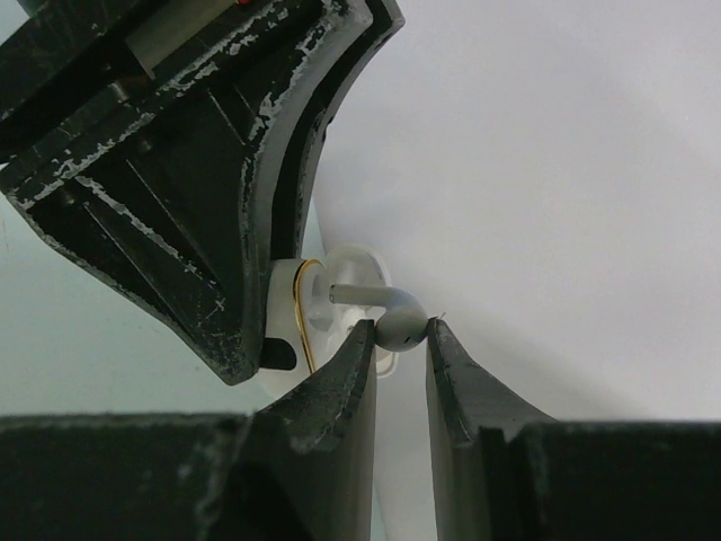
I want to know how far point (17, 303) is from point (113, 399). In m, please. 0.108 metres
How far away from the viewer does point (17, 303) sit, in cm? 39.8 centimetres
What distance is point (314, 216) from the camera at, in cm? 72.9 centimetres
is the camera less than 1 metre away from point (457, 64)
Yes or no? Yes
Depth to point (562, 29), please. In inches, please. 21.2 inches
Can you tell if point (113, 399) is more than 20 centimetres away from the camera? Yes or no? Yes
